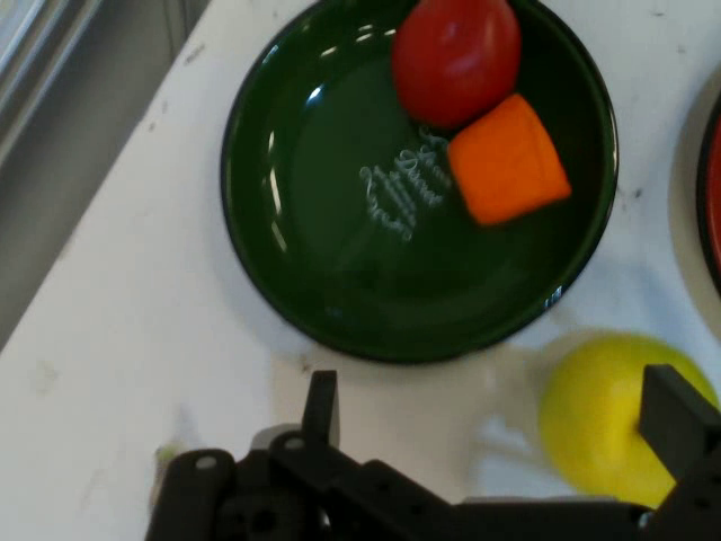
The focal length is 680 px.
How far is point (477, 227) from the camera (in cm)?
39.9
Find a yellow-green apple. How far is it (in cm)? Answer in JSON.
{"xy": [592, 418], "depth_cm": 30.8}
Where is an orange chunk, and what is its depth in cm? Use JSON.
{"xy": [509, 161], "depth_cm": 34.8}
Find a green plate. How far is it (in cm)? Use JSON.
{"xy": [328, 225], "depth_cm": 42.1}
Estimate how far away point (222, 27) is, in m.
0.46
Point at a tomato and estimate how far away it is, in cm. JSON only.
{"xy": [456, 58], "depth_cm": 34.7}
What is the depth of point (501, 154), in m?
0.35
